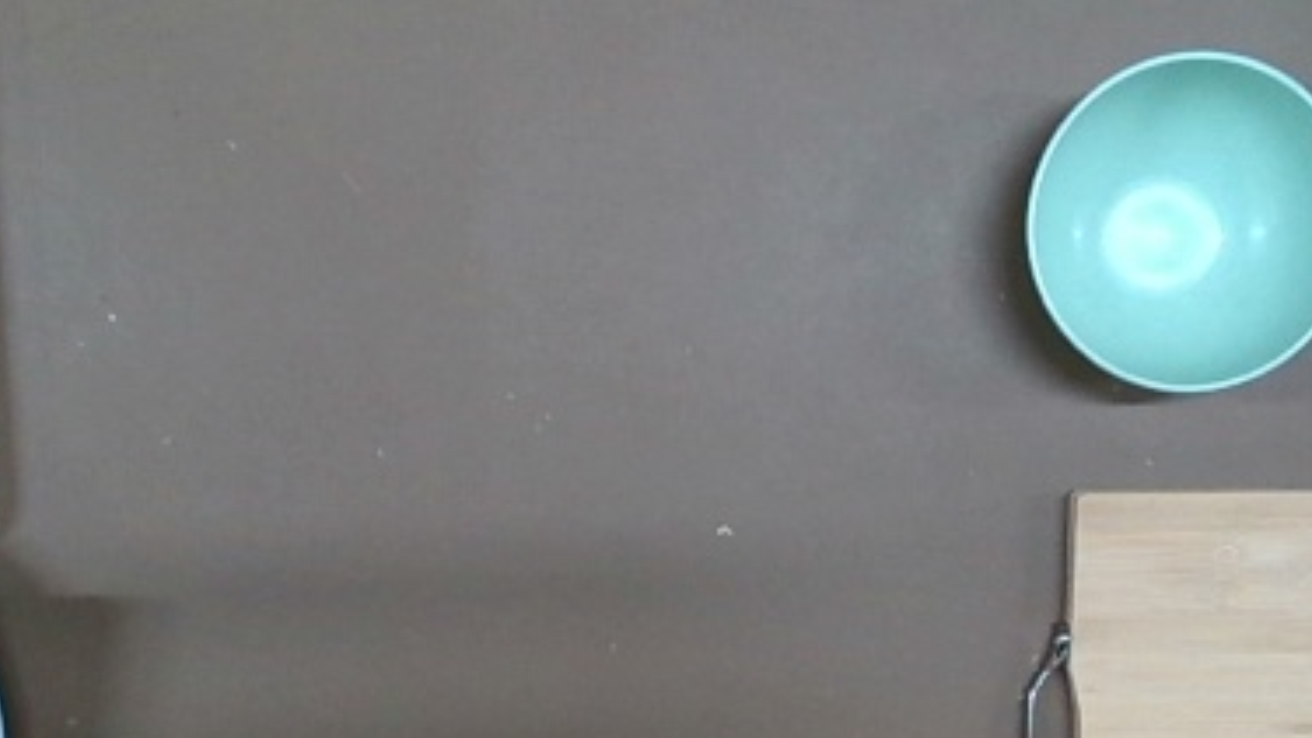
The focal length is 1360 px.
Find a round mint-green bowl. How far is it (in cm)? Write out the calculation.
Position in the image: (1198, 208)
Endpoints: (1193, 54), (1193, 389)
Size in pixels = 389 - 54 = 335 px
Physical size ~ 13.3 cm
Distance = focal length * physical size / size in pixels = 1360 * 13.3 / 335 = 54.0 cm
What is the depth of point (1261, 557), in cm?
59.9
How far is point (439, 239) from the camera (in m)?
0.597
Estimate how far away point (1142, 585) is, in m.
0.602
